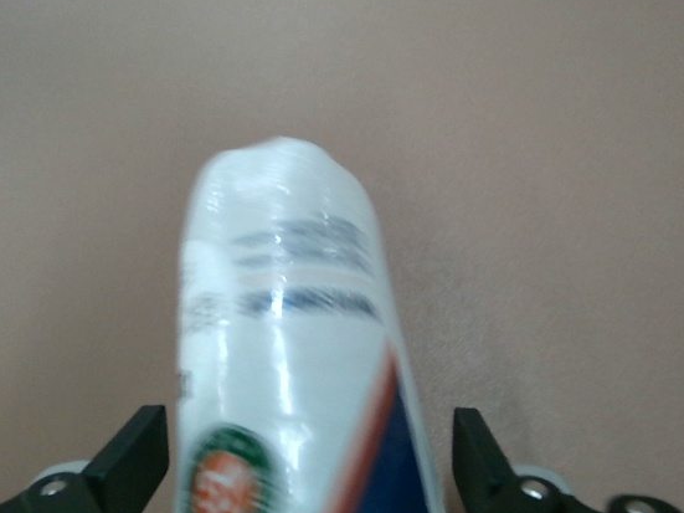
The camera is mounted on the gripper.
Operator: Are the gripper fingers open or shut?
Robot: The gripper fingers are open.
Operator: What depth does the camera see the spot at (183, 290) at (centimetres)? No need to be exact.
Robot: approx. 14 centimetres
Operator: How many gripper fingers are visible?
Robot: Two gripper fingers are visible.
Operator: Is the spot located at (293, 370) or is the spot at (600, 99) the farther one from the camera?
Robot: the spot at (600, 99)
Operator: Along the viewing direction, how far away is the spot at (396, 92) (centimetres)? No need to be exact.
Robot: approx. 28 centimetres
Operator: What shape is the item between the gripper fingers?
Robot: Long with a rounded end
Operator: What depth does the camera see the spot at (307, 363) at (centimetres)? No need to be exact.
Robot: approx. 12 centimetres
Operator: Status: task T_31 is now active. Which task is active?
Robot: T_31
